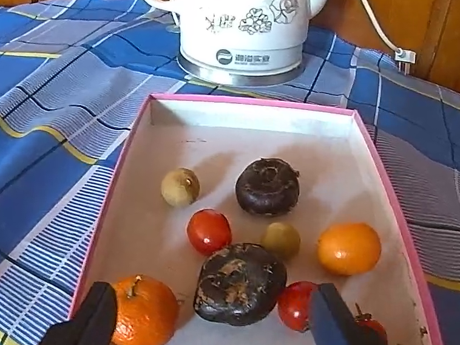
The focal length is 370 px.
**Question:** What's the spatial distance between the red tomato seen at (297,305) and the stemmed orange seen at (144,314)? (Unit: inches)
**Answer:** Just about 3.0 in.

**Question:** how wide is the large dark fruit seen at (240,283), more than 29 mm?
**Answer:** Yes

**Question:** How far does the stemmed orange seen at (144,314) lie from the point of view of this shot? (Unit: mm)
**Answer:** It's about 163 mm away.

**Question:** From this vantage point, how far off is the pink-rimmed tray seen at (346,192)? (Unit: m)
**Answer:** About 0.277 m from the camera.

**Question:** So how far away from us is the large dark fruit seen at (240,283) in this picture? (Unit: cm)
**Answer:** I'd estimate 18.4 cm.

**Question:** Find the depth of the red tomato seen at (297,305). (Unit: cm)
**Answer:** It's about 18.1 cm away.

